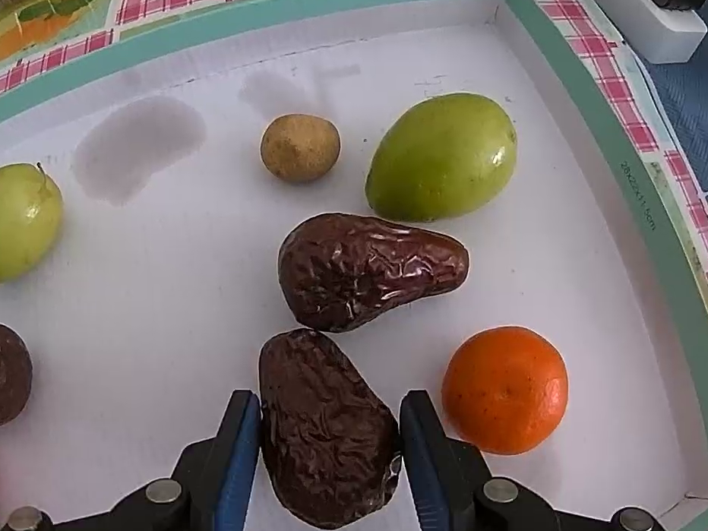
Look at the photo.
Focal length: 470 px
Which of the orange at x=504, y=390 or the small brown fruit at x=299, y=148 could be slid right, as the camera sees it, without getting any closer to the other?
the orange
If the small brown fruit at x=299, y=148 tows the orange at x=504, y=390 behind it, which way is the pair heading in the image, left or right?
left
